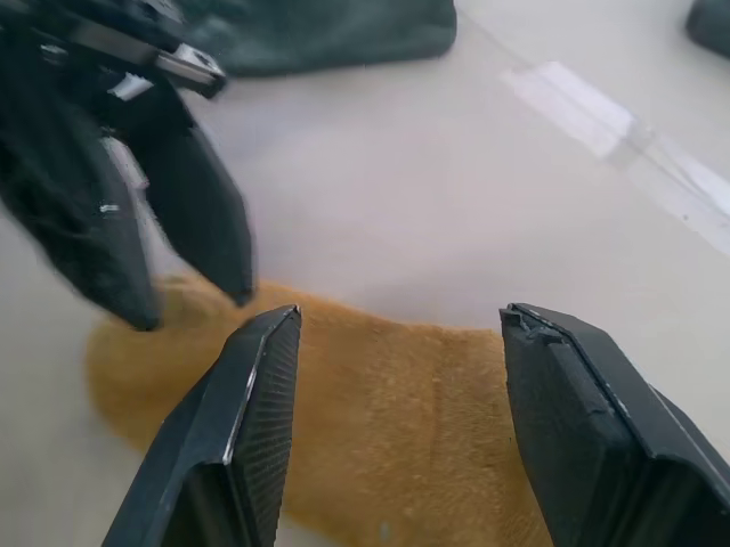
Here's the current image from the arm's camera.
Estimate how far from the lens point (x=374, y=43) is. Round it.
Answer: 0.26 meters
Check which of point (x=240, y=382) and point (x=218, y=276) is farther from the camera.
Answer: Point (x=218, y=276)
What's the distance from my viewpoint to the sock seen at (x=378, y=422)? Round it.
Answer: 0.13 meters
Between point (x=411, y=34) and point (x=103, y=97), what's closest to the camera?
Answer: Point (x=103, y=97)
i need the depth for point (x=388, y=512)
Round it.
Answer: 0.11 meters
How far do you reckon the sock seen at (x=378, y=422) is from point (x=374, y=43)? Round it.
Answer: 0.22 meters
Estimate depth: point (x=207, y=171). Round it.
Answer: 0.13 meters
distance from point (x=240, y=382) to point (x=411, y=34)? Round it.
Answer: 0.26 meters
